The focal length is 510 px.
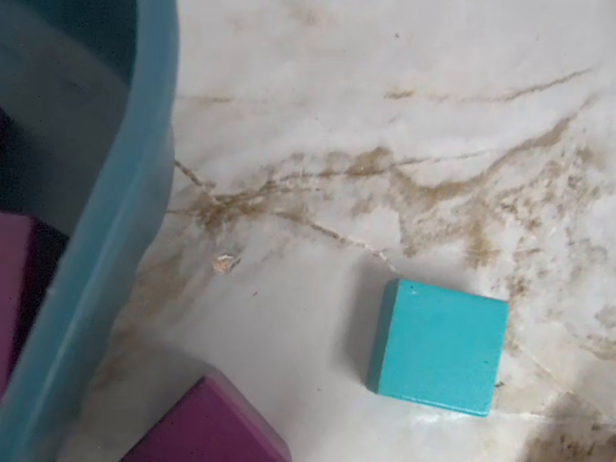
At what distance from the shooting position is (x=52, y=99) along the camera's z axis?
14.1 cm

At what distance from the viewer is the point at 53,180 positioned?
0.137m

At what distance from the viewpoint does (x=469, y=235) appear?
14.7 centimetres

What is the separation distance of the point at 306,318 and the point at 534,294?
2.56 inches

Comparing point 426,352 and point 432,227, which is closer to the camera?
point 426,352

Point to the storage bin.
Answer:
[120, 183]

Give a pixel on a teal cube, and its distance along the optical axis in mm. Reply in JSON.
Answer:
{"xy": [437, 349], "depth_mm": 126}

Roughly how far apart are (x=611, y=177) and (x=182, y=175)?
123 millimetres

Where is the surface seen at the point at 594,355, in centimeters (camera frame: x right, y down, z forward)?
(8.1, 3.4, 14.4)

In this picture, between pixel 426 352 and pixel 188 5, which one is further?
pixel 188 5

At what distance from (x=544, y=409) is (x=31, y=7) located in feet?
0.566

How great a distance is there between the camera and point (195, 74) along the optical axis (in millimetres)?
148

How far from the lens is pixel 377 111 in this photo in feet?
0.497

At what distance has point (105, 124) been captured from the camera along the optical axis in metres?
0.141

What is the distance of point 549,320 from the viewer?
145 millimetres

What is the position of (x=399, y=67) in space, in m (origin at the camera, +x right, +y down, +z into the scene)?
(0.025, -0.042, 0.155)

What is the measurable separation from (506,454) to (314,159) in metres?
0.094

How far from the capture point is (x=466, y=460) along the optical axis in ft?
0.440
